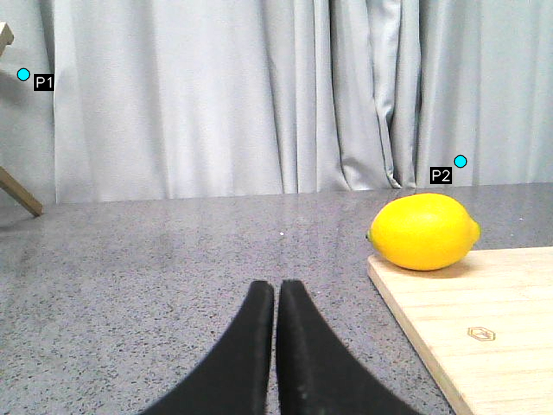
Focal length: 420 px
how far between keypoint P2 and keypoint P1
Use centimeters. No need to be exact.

73 cm.

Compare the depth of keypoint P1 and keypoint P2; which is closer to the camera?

Keypoint P1.

